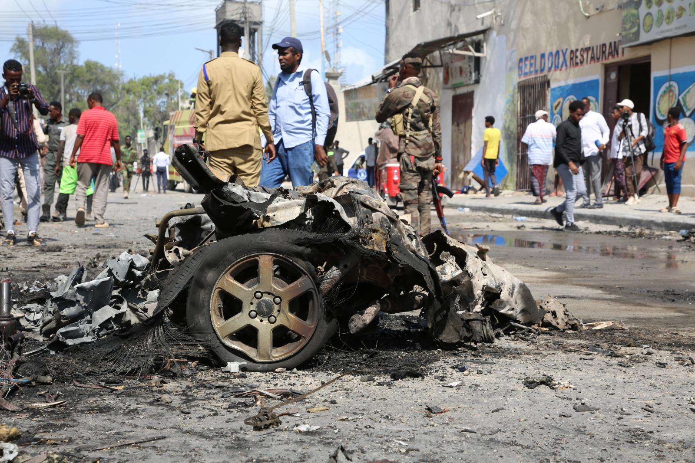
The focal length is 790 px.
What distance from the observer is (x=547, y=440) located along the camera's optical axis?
300 centimetres

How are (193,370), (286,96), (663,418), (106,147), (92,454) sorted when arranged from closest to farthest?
(92,454)
(663,418)
(193,370)
(286,96)
(106,147)

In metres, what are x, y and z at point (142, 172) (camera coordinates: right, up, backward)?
(-9.64, 2.76, -37.38)

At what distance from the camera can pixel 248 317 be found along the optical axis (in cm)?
386

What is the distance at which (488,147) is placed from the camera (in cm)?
2203

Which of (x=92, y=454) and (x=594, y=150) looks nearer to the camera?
(x=92, y=454)

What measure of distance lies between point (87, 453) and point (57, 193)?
26.9 m

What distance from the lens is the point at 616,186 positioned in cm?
1762

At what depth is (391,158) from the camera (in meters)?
19.5

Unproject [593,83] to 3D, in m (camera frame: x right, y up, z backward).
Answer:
(6.21, 3.76, -20.06)

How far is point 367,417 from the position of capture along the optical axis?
127 inches

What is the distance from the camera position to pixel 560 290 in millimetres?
6902

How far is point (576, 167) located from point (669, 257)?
3516 millimetres

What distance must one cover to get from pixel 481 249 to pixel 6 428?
294cm

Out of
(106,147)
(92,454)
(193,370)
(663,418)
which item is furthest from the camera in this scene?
(106,147)

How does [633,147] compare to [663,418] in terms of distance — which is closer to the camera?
[663,418]

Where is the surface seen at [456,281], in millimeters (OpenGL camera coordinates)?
(604, -277, -4402)

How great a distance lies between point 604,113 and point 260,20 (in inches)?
1673

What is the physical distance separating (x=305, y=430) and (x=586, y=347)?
2190 mm

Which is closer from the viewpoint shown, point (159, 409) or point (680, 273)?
point (159, 409)

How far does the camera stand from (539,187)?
1858cm

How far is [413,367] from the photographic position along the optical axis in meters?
3.99

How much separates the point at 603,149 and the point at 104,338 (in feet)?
46.3
